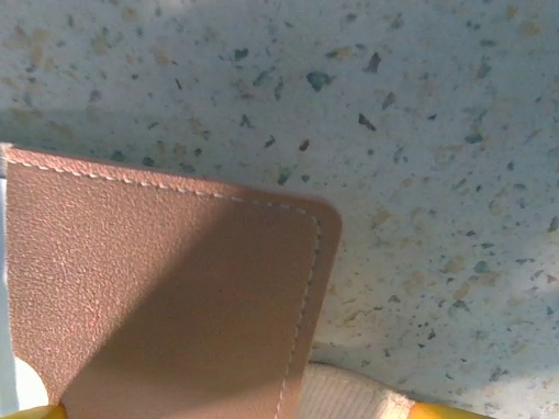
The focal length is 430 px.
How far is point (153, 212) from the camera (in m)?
0.08
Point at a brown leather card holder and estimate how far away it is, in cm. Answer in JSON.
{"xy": [166, 293], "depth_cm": 8.4}
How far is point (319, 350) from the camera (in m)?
0.10
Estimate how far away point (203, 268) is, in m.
0.08
